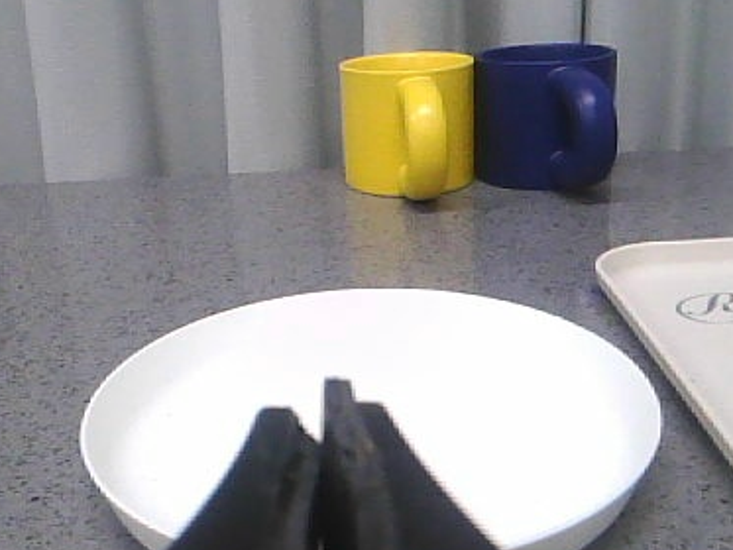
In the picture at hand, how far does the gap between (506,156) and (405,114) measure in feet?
0.28

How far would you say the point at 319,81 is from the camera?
706 millimetres

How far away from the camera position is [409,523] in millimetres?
89

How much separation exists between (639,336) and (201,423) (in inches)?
6.76

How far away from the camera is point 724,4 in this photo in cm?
67.8

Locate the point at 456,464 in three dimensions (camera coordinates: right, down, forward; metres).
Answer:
(0.029, 0.061, 0.312)

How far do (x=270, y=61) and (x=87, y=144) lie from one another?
0.15m

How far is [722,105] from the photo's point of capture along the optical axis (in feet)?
2.30

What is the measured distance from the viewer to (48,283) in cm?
49.7

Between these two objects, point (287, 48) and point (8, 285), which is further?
point (287, 48)

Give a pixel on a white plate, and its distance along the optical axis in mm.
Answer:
(472,391), 358 mm

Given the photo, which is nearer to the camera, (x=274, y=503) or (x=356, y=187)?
(x=274, y=503)

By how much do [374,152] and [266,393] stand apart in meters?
0.28

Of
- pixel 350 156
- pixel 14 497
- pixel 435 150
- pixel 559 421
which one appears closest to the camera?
pixel 14 497

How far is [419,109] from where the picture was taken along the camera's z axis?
56.7 cm

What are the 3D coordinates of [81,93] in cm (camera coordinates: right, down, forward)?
(-20.6, -13.2, 68.7)

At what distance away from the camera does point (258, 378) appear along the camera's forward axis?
37.8 cm

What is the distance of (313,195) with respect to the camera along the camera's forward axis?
63.7cm
